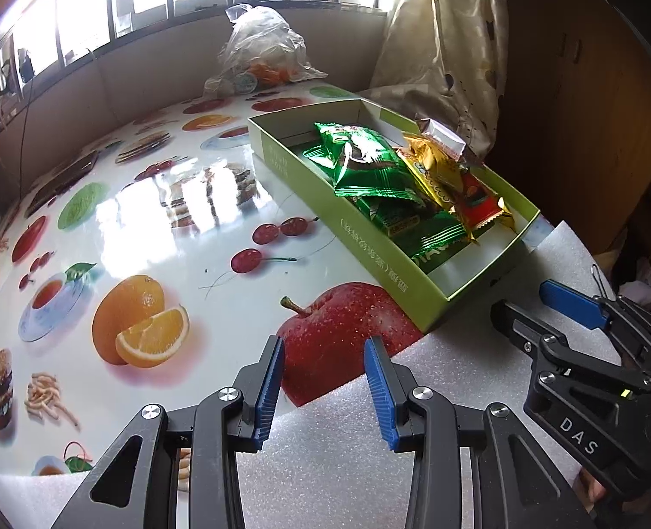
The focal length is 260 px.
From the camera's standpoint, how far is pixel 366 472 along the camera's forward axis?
88 mm

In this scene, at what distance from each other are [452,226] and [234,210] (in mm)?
157

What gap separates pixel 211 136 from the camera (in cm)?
29.0

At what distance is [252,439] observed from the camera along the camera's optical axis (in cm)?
6.0

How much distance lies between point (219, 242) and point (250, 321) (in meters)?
0.068

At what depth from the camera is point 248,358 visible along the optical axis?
0.127 meters

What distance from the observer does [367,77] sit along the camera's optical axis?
0.638m

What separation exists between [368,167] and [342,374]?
11.4 cm

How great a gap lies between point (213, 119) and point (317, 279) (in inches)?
13.25

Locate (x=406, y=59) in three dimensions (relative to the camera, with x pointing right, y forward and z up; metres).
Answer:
(0.231, 0.563, 0.589)

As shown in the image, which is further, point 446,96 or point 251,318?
point 446,96

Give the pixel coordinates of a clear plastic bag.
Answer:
(260, 58)

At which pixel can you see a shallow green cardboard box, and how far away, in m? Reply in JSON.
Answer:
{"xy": [414, 289], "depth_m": 0.128}

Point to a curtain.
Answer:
(444, 53)

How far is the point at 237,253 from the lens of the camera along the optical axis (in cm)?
16.8

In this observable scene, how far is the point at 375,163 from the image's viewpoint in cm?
15.0

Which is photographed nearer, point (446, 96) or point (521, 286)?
point (521, 286)

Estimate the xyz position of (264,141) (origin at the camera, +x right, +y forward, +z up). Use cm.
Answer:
(-5.4, 21.6, 11.2)

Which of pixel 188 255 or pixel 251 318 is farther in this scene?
pixel 188 255

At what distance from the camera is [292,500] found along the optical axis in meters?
0.079
